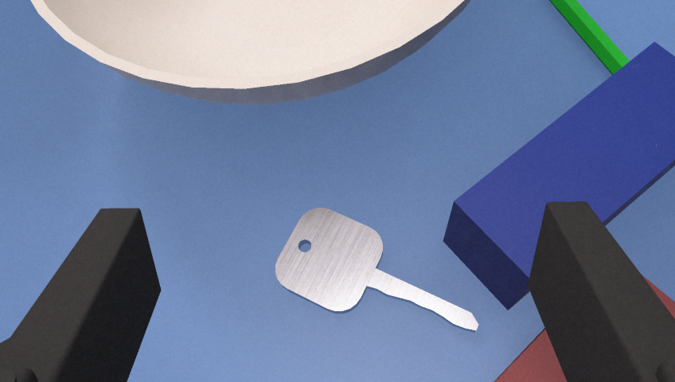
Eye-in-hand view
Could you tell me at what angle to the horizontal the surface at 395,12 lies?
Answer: 33°
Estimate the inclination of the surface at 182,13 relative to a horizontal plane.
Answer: 6°
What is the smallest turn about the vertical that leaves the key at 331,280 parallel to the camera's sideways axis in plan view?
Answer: 27°
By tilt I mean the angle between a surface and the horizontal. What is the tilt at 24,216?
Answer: 0°
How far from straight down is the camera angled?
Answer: 25°
